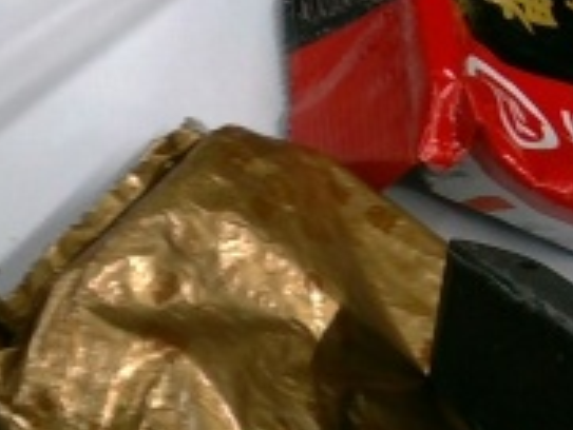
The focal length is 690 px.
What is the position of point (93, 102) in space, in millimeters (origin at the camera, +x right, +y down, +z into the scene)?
(-40, -24, 140)

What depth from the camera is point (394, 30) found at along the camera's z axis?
0.151 m

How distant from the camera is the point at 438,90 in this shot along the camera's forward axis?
134 millimetres

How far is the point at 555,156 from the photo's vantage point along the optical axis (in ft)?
0.503

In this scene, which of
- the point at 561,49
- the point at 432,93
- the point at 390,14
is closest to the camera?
the point at 432,93

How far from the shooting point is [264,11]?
0.608 ft

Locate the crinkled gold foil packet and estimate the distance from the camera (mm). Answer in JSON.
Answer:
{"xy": [226, 384], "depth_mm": 85}

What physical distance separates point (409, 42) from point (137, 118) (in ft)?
0.186

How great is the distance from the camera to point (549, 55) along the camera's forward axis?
189 millimetres

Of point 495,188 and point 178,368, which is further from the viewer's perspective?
point 495,188

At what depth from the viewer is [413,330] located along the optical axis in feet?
0.316

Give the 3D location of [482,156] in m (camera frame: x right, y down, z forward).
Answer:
(0.036, -0.011, 0.139)

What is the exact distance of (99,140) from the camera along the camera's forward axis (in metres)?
0.135

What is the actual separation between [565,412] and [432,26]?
9.3 cm

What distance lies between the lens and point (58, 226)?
120mm

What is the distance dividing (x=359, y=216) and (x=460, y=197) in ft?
0.196

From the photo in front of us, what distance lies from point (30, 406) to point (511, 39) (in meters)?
0.156

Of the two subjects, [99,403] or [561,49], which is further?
[561,49]
